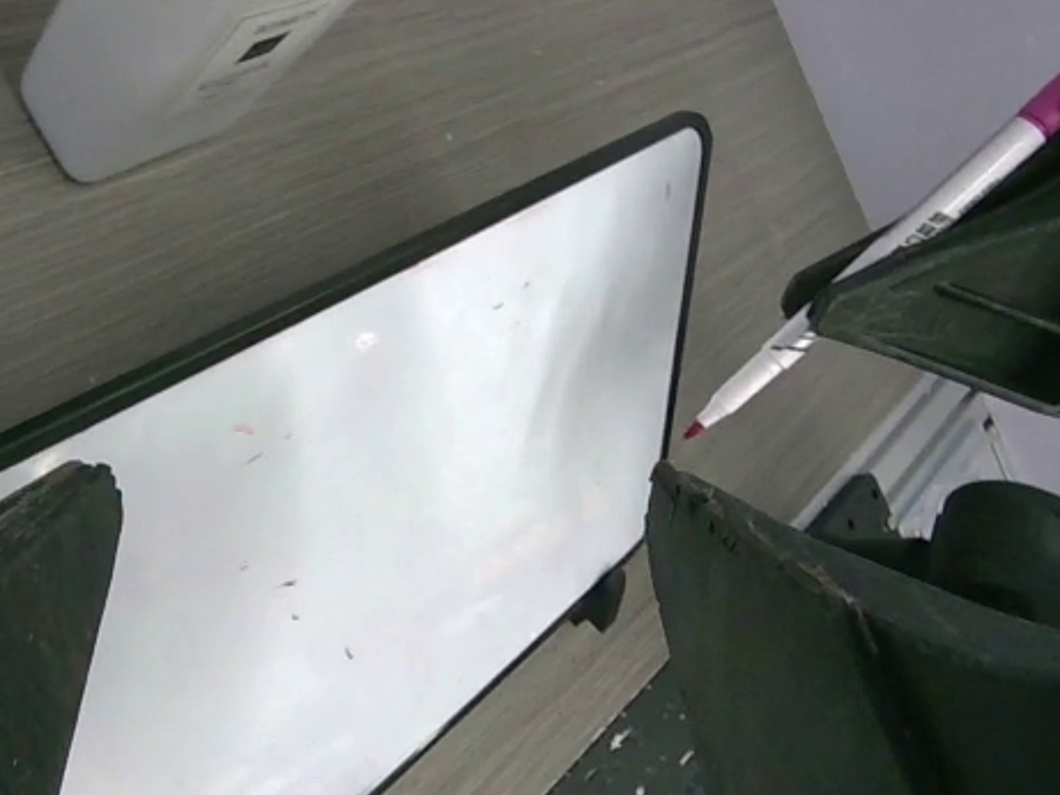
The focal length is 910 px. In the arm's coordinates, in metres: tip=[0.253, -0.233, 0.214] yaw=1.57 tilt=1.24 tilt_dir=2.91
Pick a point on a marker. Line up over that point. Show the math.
Marker: at (959, 189)
Spot straight below the gripper: (194, 538)
Gap right in the image ≈ 0.180 m
Gap up in the image ≈ 0.100 m
Image right, in the arm's axes = (cos(yaw), sin(yaw)) = (cos(1.57), sin(1.57)) = (0.001, 1.000)
Image up, in the arm's axes = (-sin(yaw), cos(yaw)) = (-1.000, 0.001)
Move = gap right × image right + gap up × image up = 0.180 × (0.001, 1.000) + 0.100 × (-1.000, 0.001) = (-0.100, 0.180) m
Goal = tip + move = (0.253, -0.233) + (-0.100, 0.180) = (0.153, -0.053) m
Length of the move = √((-0.100)² + 0.180²) = 0.206 m
Already lined up (within 0.02 m)? 0.206 ≥ 0.02, so no
